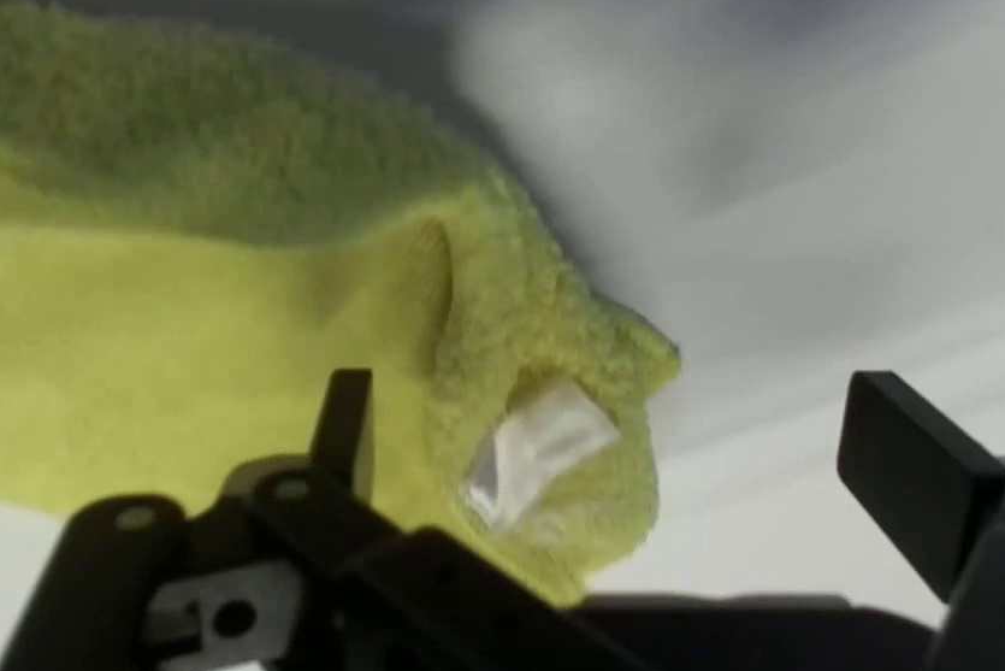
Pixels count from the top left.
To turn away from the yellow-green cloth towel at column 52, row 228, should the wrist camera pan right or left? right
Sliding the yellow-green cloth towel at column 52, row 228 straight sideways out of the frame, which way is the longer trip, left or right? right
